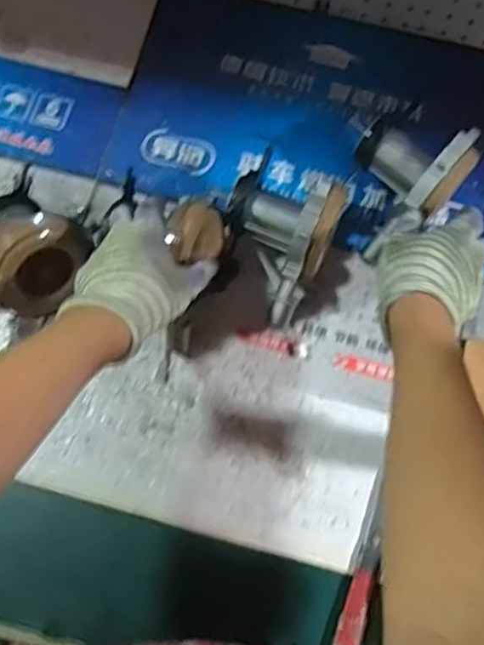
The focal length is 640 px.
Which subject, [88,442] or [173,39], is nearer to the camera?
[88,442]

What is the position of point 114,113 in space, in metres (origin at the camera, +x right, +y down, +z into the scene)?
(-0.145, -0.237, 0.735)

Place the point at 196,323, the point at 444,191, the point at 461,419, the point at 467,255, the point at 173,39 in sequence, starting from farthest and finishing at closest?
the point at 173,39
the point at 196,323
the point at 444,191
the point at 467,255
the point at 461,419

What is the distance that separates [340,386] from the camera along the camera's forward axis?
2.159ft

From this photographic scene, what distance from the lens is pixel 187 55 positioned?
0.75 metres

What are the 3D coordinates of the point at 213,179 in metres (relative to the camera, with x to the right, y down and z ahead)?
(-0.032, -0.160, 0.717)

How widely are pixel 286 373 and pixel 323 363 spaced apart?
0.132 feet

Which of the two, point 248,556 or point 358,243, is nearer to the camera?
point 248,556

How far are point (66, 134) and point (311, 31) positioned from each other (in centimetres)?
31.1

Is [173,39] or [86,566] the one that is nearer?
[86,566]

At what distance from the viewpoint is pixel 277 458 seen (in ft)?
2.10

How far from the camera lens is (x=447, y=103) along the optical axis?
738 millimetres

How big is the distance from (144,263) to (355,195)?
0.31 meters

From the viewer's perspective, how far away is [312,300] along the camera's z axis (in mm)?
683

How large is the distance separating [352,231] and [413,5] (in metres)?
0.27

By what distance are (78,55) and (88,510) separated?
1.689 feet

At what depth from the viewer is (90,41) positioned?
765 millimetres

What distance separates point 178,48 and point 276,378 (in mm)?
402

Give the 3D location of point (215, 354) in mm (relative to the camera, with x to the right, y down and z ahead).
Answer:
(-27, 33, 667)

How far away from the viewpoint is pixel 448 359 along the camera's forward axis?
398 mm

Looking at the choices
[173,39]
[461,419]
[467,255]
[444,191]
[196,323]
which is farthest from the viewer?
[173,39]

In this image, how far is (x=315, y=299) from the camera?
68.3 cm

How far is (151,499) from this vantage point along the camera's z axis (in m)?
0.63
